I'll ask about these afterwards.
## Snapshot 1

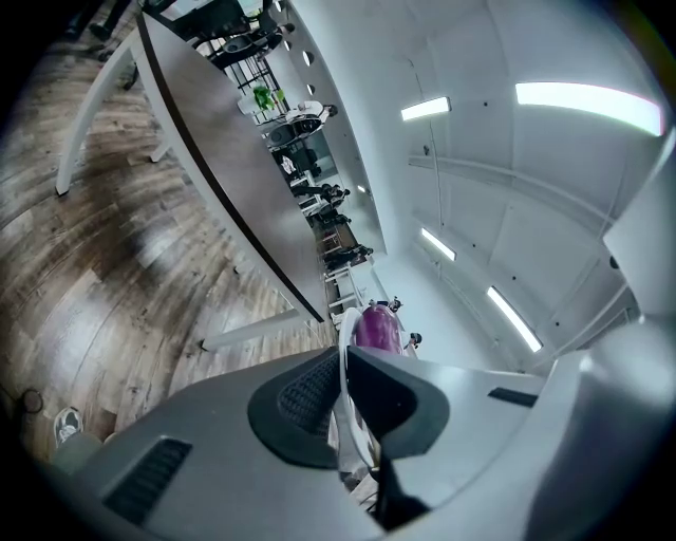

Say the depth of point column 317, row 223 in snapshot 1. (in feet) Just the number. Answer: 18.6
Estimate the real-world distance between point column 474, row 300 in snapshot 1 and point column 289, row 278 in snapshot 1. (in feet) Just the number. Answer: 13.2
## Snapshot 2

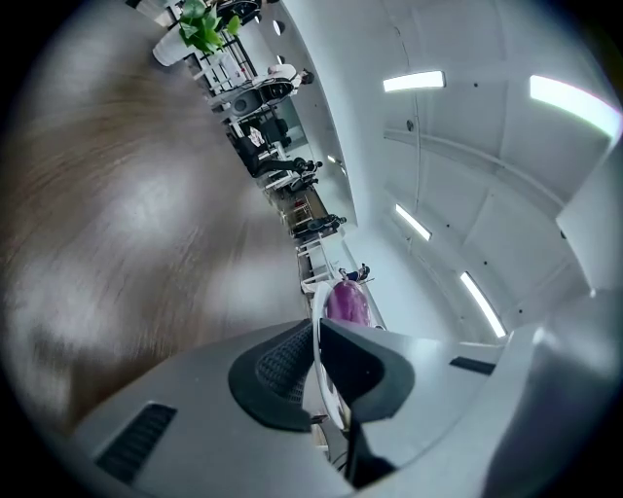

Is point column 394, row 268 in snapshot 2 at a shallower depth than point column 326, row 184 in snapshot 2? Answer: Yes.
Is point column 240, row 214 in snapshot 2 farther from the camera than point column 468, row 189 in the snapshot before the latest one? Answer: No.
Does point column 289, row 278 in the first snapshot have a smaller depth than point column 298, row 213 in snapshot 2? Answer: Yes.
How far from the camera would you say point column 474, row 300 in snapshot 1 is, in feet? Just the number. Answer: 9.5
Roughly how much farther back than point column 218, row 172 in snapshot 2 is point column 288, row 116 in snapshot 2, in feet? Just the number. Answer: 14.0
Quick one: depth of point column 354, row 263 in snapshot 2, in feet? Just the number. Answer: 13.7
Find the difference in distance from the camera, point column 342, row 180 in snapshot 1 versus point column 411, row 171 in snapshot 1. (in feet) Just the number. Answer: 6.5
